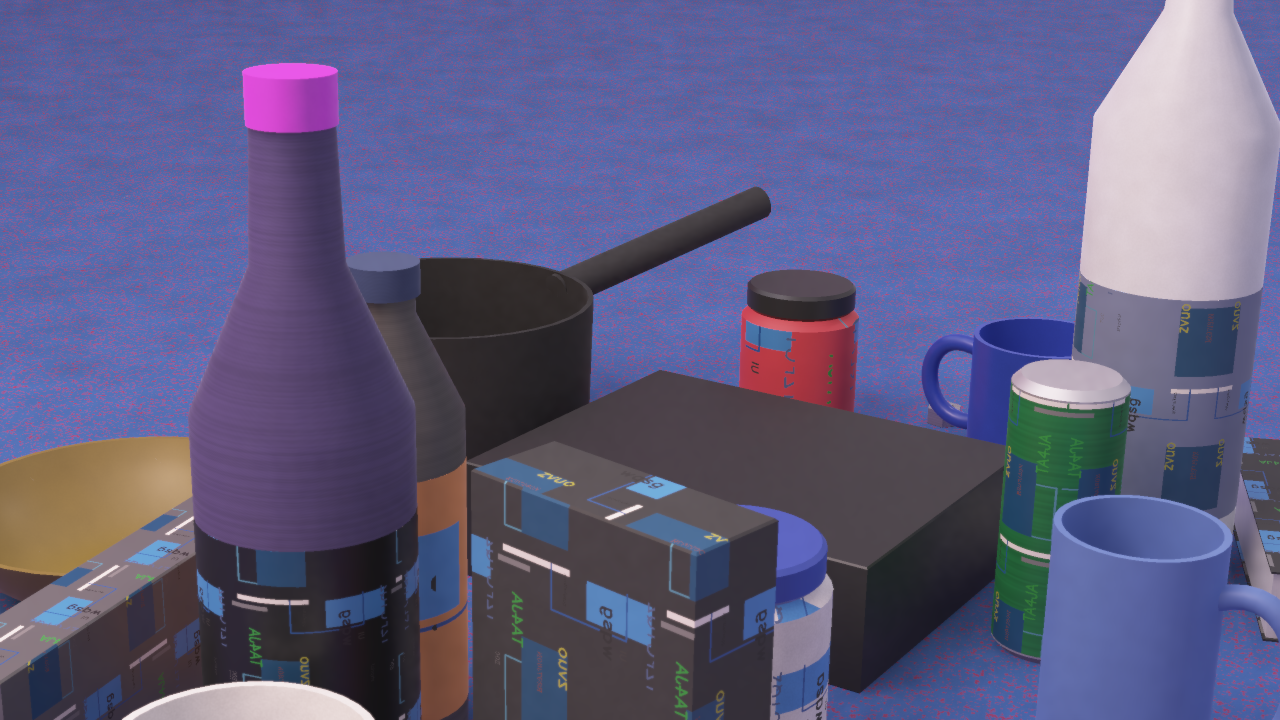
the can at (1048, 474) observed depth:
87 centimeters
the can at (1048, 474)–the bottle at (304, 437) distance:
38 centimeters
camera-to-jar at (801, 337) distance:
113 centimeters
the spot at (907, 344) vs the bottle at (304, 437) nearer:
the bottle at (304, 437)
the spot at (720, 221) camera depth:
124 centimeters
